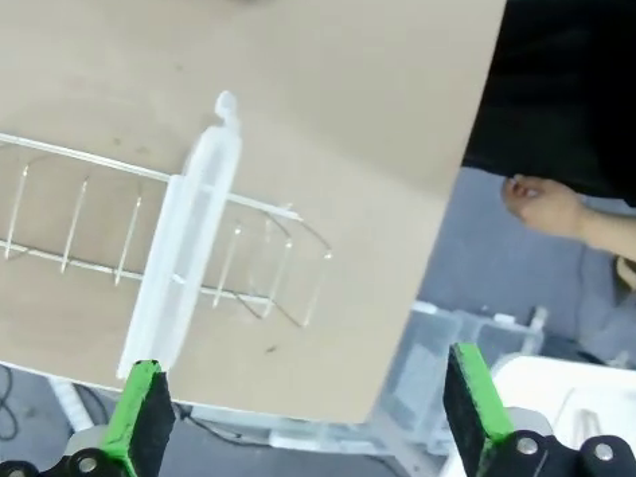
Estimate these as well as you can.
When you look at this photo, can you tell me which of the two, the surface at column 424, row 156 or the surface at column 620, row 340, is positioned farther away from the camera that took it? The surface at column 620, row 340.
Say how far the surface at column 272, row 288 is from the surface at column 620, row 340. About 246.5 cm.
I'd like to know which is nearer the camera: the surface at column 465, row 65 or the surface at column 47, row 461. The surface at column 465, row 65.
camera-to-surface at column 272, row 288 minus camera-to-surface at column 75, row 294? About 6.8 cm.
